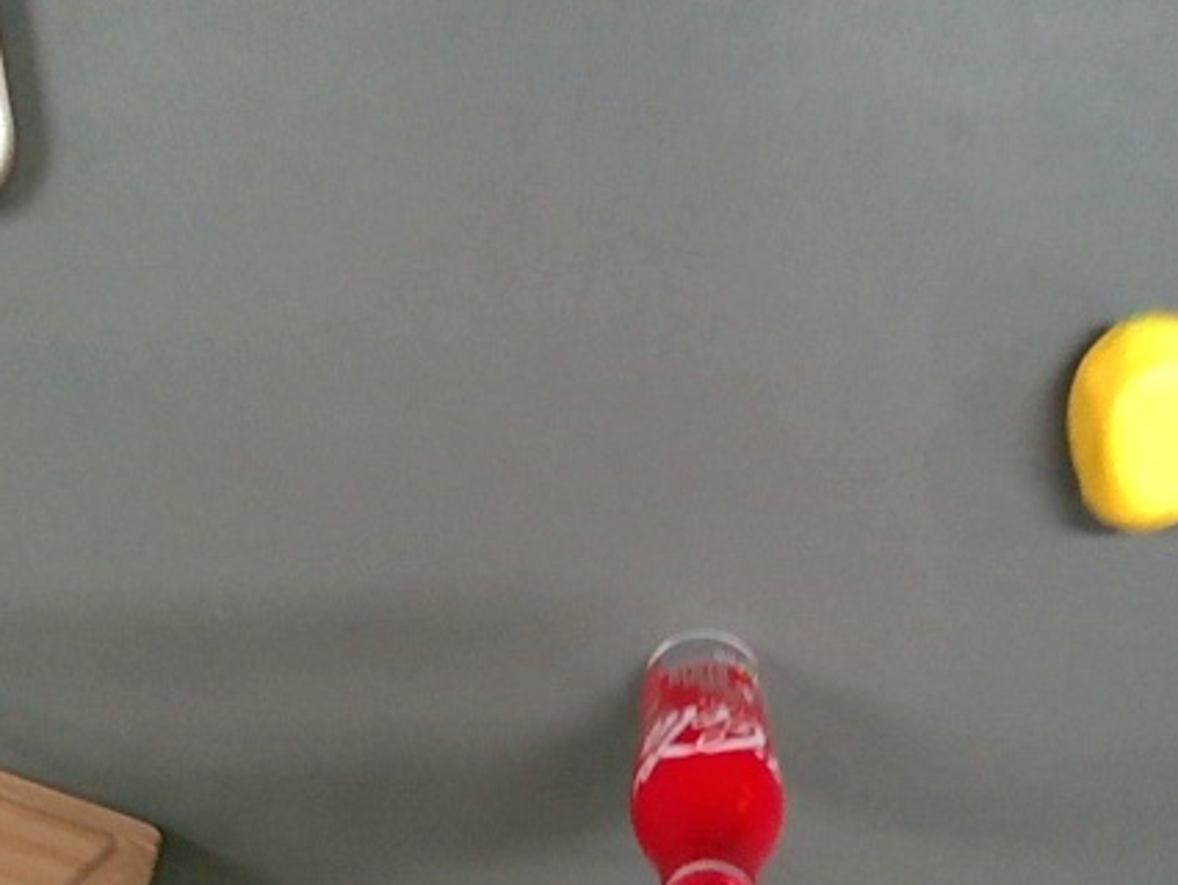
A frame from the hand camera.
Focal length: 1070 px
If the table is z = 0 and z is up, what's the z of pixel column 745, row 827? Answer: It's 5.2 in up.
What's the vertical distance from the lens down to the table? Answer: The camera is at 16.9 in.
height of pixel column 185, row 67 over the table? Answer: It's 0.0 in up.
